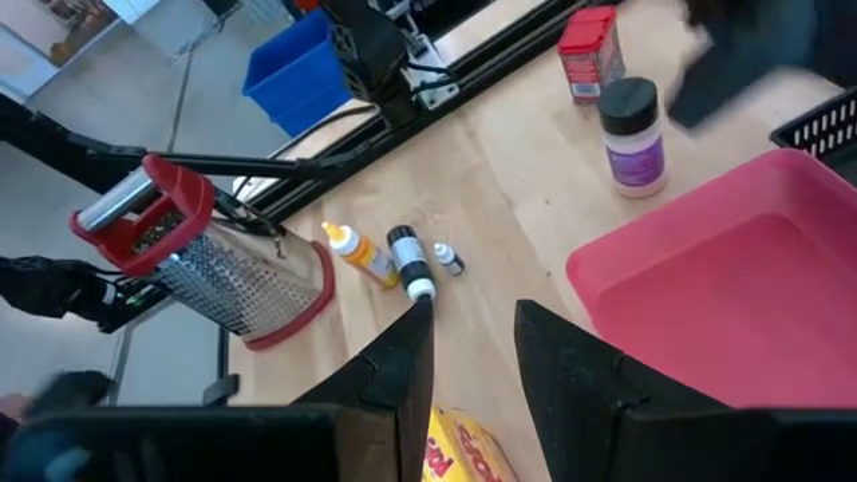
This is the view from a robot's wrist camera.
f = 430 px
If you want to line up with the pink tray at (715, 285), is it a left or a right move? right
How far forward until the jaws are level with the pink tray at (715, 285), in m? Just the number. 0.216
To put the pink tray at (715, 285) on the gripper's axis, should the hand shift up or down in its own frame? down
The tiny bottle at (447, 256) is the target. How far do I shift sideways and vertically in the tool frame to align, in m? right: 0.007; down: 0.114
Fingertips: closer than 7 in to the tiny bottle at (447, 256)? No.
